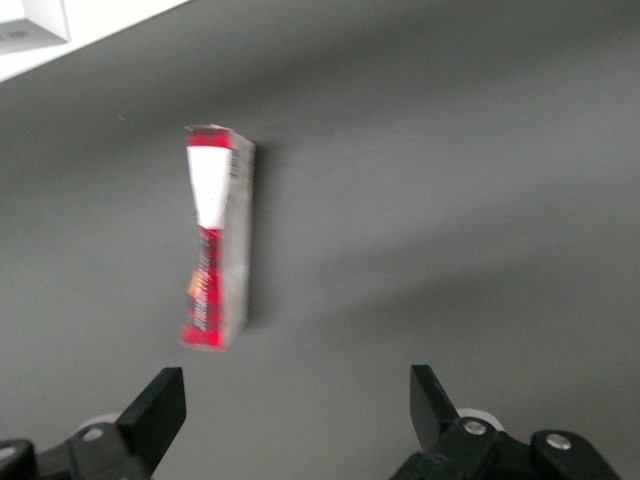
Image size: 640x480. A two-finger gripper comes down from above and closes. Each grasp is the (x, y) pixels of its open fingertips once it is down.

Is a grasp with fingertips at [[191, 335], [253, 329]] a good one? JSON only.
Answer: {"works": false, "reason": "off_balance"}

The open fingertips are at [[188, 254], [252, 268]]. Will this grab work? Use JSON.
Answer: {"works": true}

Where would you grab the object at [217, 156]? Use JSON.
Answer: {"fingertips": [[190, 233], [255, 227]]}

